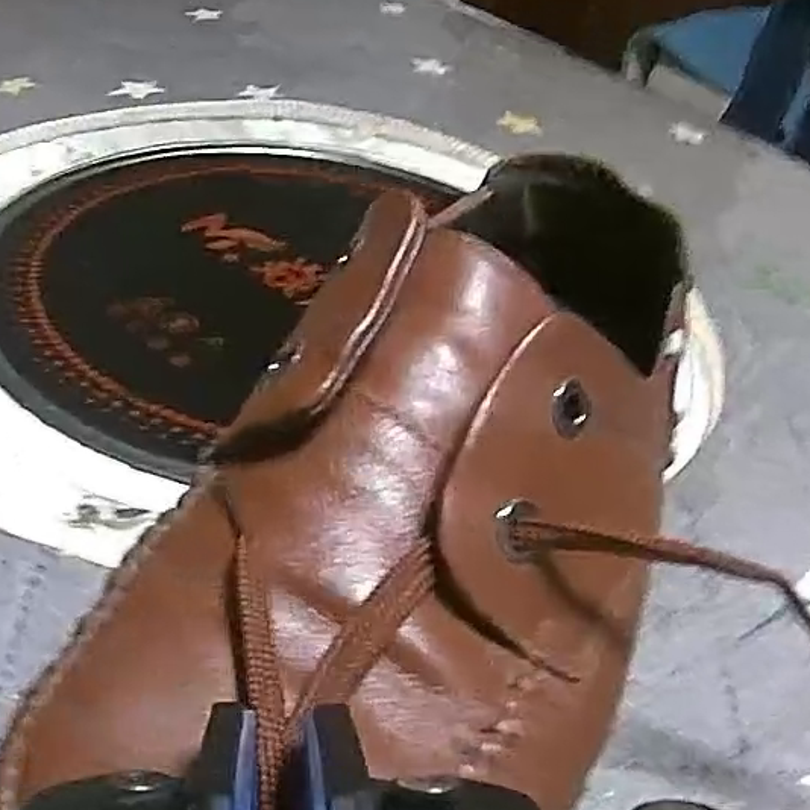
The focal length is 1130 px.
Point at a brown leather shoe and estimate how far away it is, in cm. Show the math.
Position in the image: (472, 383)
Edges: (219, 444), (611, 721)
Size in the image = √((611 - 219)² + (721 - 444)²) = 480 px
Actual size ≈ 9.4 cm
Distance = focal length × actual size / size in the image = 1130 × 9.4 / 480 = 22.1 cm
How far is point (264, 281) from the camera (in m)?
0.395
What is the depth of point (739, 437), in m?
0.346
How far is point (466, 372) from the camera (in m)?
0.209
